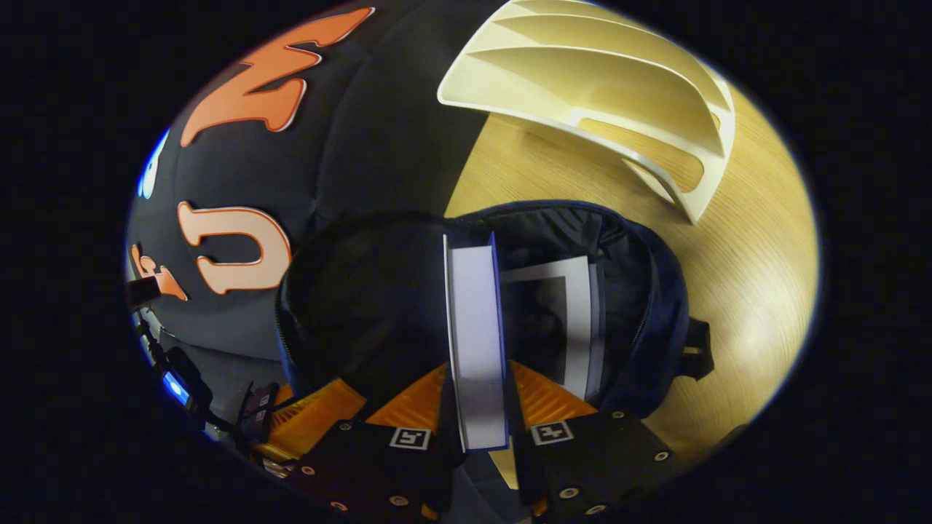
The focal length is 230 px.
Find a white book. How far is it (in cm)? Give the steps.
Location: (474, 300)
Endpoints: (449, 344), (502, 340)
Apparent size = √((502 − 449)² + (344 − 340)²) = 53 px
Real size ≈ 3.2 cm
Depth = focal length × real size / apparent size = 230 × 3.2 / 53 = 13.9 cm
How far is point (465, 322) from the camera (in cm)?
13.6
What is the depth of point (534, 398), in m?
0.095
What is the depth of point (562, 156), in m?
0.272
